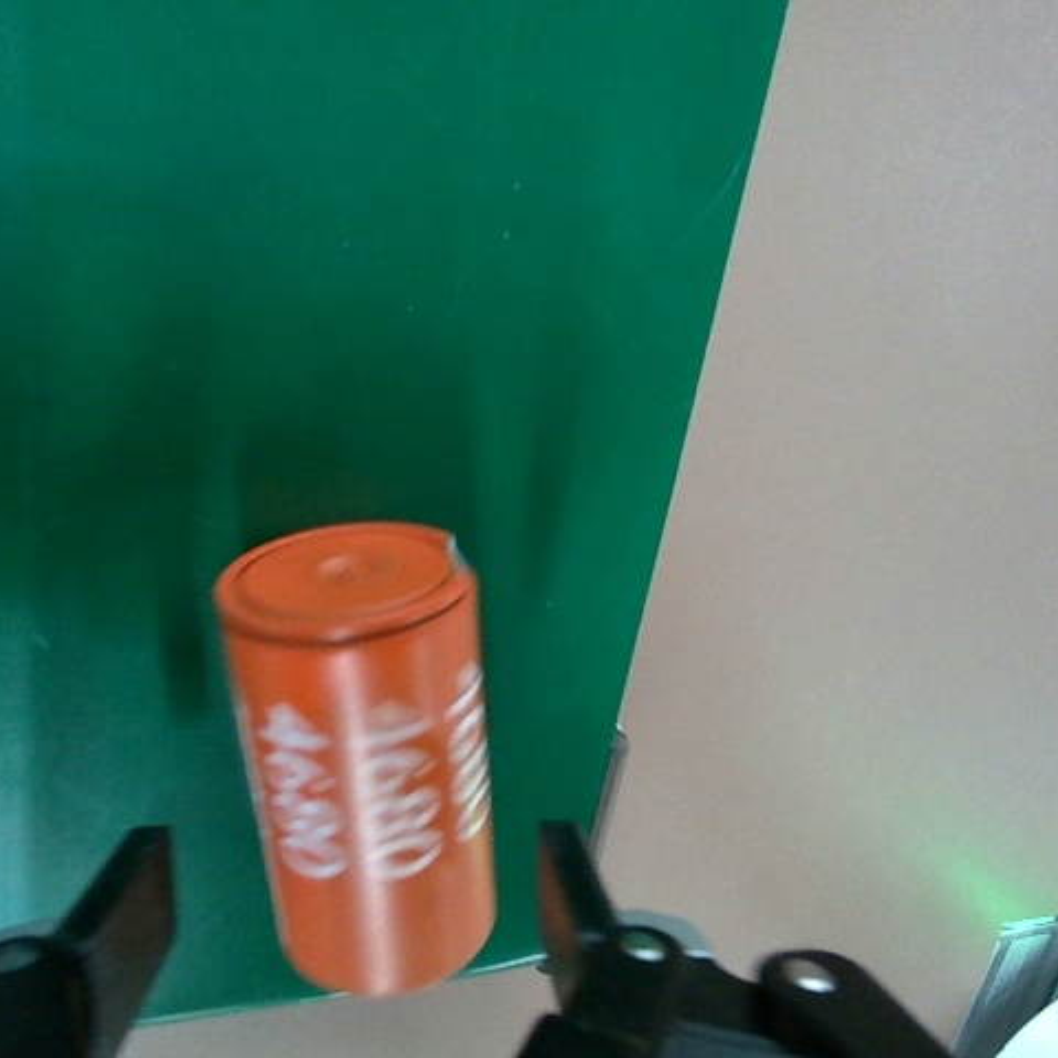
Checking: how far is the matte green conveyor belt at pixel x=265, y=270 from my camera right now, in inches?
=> About 6 in from the camera.
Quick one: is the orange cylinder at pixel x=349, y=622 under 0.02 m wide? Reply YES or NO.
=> NO
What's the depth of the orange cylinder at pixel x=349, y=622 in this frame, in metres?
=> That's 0.13 m.
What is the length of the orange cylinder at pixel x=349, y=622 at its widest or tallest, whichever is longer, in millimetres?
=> Estimated 87 mm.
